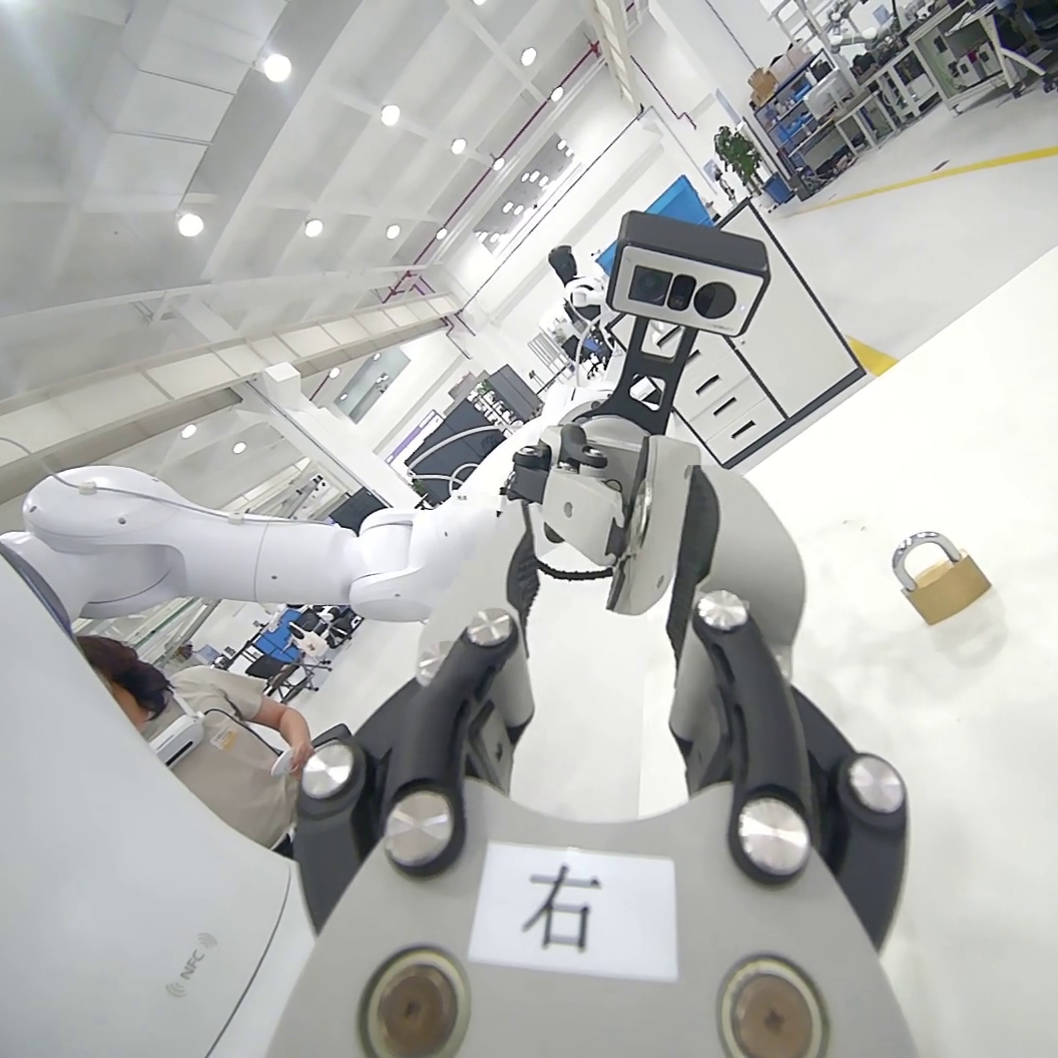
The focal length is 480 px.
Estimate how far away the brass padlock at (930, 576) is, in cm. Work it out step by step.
Physical size ≈ 4.1 cm
Endpoints: (904, 596), (963, 553)
Apparent size = √((963 - 904)² + (596 - 553)²) = 73 px
Depth = focal length × physical size / apparent size = 480 × 4.1 / 73 = 27.0 cm
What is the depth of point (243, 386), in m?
4.558
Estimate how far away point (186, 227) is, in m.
3.374
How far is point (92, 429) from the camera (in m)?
3.232
